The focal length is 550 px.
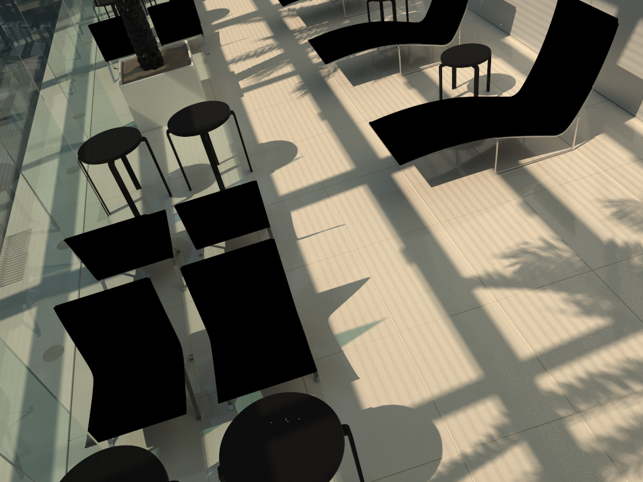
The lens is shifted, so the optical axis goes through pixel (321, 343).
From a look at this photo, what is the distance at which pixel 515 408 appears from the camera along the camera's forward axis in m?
3.68

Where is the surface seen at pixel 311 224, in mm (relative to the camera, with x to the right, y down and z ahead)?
(-97, -1172, 5440)

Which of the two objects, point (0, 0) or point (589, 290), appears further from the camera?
point (0, 0)

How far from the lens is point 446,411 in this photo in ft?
12.3

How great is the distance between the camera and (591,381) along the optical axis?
3.71 m

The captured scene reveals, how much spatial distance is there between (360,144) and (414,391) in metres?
3.55

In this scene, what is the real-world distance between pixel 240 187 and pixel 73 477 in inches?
103

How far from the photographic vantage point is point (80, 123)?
743 cm

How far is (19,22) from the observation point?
246 inches

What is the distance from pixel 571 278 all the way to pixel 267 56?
6395 millimetres

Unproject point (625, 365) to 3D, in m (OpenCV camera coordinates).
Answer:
(2.08, 0.16, 3.75)

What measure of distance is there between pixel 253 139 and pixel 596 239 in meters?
4.20

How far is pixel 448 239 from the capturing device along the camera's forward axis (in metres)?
4.93

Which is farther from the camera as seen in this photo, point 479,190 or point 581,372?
point 479,190

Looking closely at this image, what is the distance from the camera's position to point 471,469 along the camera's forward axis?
3.45 m

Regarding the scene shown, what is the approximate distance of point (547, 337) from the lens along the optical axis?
402 cm

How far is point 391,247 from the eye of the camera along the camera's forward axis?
16.4 ft

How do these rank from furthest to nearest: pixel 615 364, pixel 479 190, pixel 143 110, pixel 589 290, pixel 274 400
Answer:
1. pixel 143 110
2. pixel 479 190
3. pixel 589 290
4. pixel 615 364
5. pixel 274 400

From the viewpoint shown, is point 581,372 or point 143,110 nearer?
point 581,372

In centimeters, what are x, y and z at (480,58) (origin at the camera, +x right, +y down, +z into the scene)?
(175, -313, 604)

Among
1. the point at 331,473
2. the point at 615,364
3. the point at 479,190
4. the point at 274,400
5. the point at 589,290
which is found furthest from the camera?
the point at 479,190

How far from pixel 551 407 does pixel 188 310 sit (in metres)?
3.10

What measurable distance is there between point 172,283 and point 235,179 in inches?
67.8
